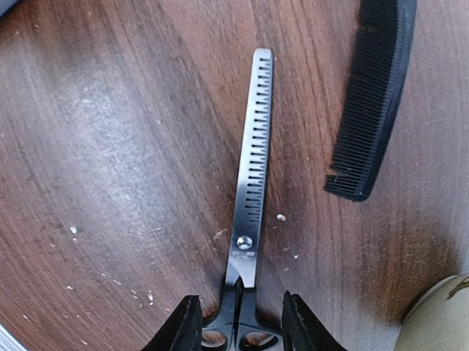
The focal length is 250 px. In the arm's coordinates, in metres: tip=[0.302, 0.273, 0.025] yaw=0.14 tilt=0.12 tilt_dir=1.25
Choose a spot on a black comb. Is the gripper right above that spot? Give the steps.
Black comb: pixel (385, 33)
Spot straight below the gripper: (240, 289)
Gap right in the picture ≈ 0.054 m
Gap up in the picture ≈ 0.106 m
Picture right, in the arm's axes = (cos(yaw), sin(yaw)) = (cos(0.14), sin(0.14)) = (0.990, 0.140)
Picture up, in the arm's axes = (-sin(yaw), cos(yaw)) = (-0.140, 0.990)
Move = gap right · picture right + gap up · picture up = 0.054 · (0.990, 0.140) + 0.106 · (-0.140, 0.990) = (0.039, 0.112) m
Goal = tip + move = (0.302, 0.273) + (0.039, 0.112) = (0.341, 0.385) m
Length of the move = √(0.039² + 0.112²) = 0.119 m
Lined up (within 0.02 m)? 0.119 ≥ 0.02, so no
